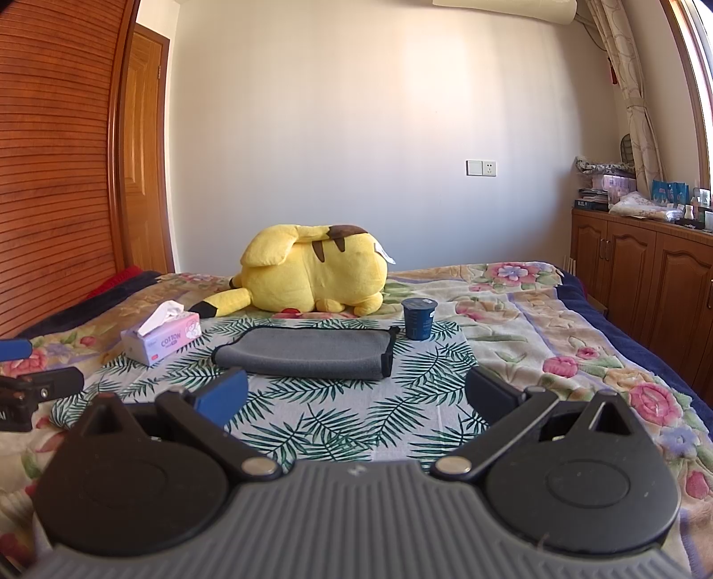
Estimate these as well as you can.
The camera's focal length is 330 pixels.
1. How far away does the point at column 430, row 22 sit from the point where this was shot?
Around 1.39 meters
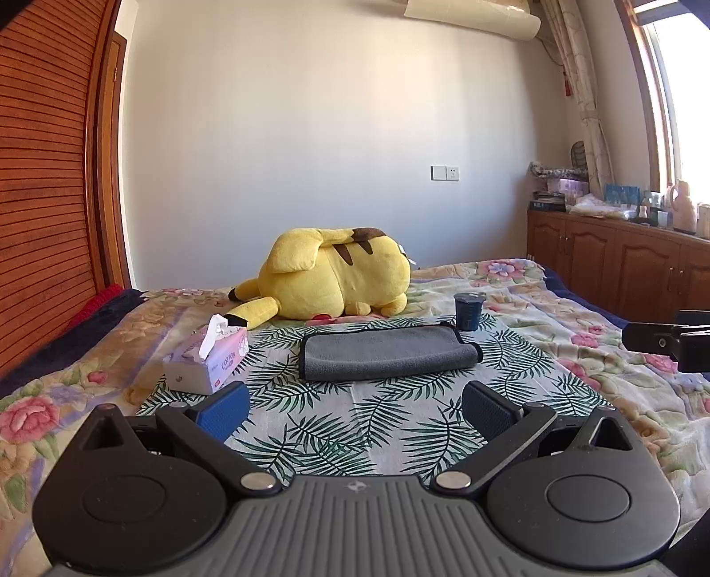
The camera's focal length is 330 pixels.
2. How far away does the point at column 229, row 171 sit from the point where this was shot?
Around 1.61 meters
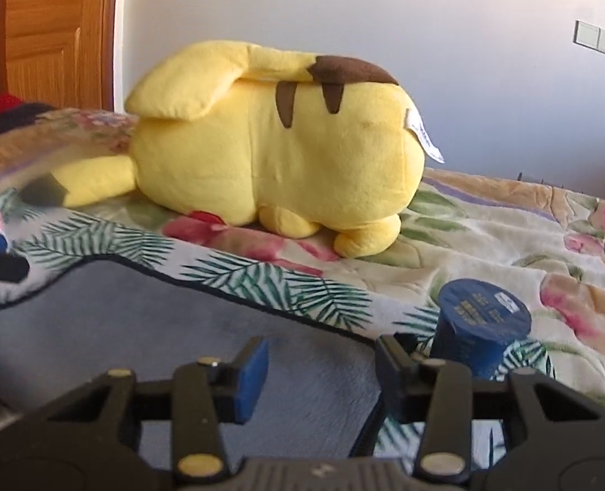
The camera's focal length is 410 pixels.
3. How far away does the point at column 544, row 206 sit from the point where this was shot?
Around 0.61 meters
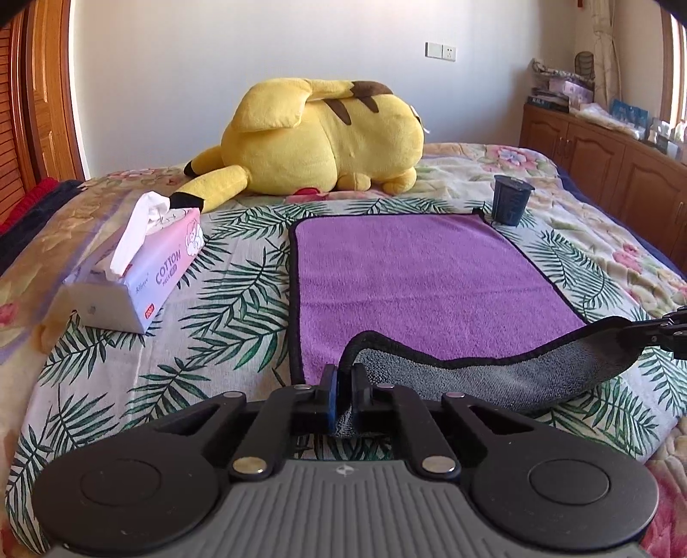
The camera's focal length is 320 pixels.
4. How far away does the point at column 530, row 174 sit from the point where this was shot?
Around 0.78 meters
